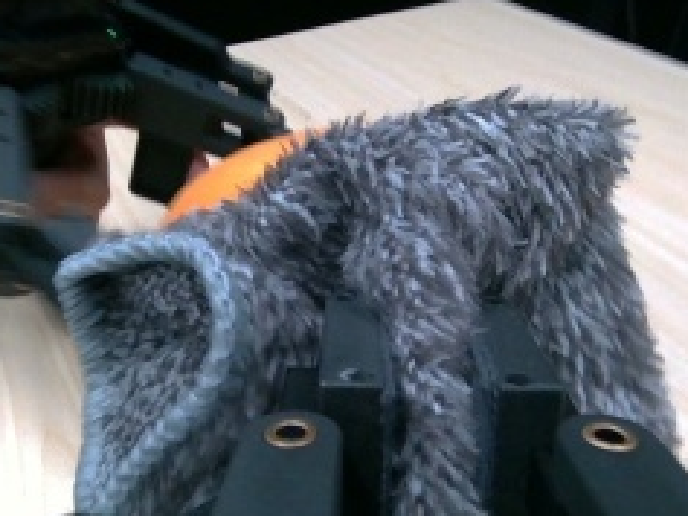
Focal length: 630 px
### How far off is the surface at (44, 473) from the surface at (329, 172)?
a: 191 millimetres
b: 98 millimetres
a

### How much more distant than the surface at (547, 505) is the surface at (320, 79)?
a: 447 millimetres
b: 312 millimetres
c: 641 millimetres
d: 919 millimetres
a

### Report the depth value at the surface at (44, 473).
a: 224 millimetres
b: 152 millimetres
a

